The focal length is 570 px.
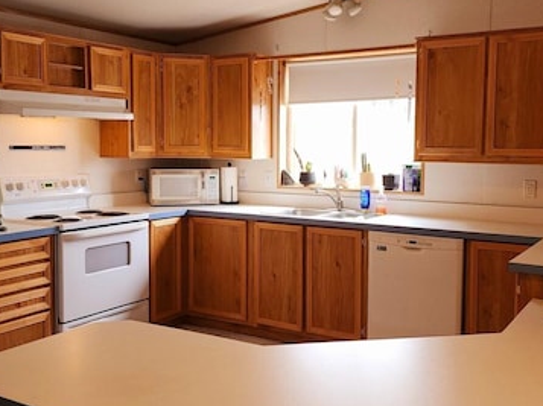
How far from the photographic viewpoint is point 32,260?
3.33m

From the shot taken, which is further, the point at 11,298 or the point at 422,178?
the point at 422,178

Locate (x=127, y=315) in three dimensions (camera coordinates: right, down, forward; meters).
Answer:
(-0.99, 0.77, 3.93)

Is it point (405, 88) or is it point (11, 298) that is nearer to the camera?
point (11, 298)

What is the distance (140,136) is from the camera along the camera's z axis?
14.0ft

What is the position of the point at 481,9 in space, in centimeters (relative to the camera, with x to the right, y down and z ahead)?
(134, -123, 356)

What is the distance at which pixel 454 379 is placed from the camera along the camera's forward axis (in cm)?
126

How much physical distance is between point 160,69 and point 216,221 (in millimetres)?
1278

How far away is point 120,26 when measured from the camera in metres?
4.37

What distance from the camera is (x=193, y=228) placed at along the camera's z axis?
4.30m

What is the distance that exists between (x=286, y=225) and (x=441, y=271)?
1.07 m

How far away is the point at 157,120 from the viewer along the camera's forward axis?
4382 mm

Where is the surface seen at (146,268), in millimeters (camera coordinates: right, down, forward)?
(-880, 457, 4031)

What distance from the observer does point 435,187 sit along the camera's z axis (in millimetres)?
3900

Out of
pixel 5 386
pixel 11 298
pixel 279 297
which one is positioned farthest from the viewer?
pixel 279 297

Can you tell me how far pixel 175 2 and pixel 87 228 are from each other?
5.39 feet

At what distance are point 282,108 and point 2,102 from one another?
2065 millimetres

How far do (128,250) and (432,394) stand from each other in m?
2.99

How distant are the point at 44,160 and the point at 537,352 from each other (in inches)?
136

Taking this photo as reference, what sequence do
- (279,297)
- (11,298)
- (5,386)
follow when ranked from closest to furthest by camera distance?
(5,386) < (11,298) < (279,297)

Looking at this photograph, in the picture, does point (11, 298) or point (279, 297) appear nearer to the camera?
point (11, 298)

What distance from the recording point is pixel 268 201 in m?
4.65

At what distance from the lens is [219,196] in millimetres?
4667
